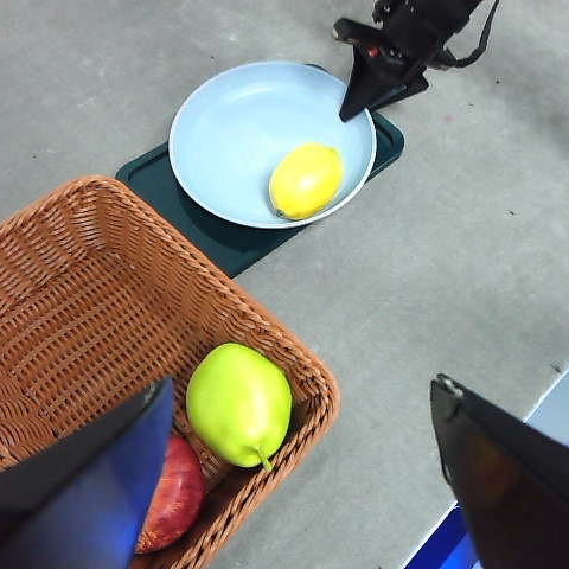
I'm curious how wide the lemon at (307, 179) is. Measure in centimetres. Best guess: 7.7 centimetres.
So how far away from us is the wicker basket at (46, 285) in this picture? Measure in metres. 0.461 metres.
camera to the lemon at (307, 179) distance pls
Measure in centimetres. I'd say 47.6 centimetres.
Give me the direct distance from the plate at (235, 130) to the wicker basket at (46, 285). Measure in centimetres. Straight line: 24.2 centimetres.
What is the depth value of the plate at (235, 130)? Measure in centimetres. It's 56.5 centimetres away.
